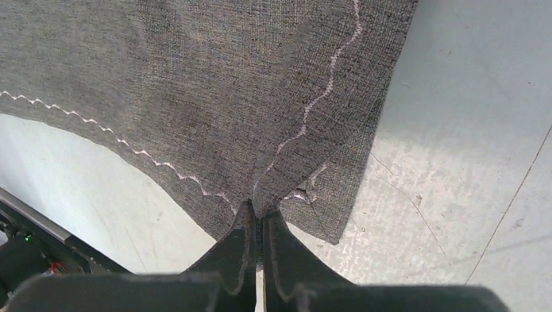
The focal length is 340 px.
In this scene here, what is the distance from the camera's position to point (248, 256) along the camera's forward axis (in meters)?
0.085

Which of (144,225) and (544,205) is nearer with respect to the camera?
(544,205)

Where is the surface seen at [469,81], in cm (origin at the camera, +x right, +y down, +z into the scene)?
(7.2, -2.8, 13.0)

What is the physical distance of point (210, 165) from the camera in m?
0.203

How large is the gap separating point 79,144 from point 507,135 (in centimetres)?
30.5

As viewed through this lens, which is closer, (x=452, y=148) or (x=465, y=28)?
(x=465, y=28)

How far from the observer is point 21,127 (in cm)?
33.5

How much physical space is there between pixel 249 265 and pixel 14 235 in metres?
0.512

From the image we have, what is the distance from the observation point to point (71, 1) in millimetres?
207

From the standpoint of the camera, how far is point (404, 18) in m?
0.126

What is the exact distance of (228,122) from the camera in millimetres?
189

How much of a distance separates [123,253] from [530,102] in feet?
1.183

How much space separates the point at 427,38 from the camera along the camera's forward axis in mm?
130

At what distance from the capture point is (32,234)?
17.17 inches

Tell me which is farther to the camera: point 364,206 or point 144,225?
point 144,225

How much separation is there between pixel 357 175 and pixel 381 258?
5.4cm

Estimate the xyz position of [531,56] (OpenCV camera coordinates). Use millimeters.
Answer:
(86, -33, 118)
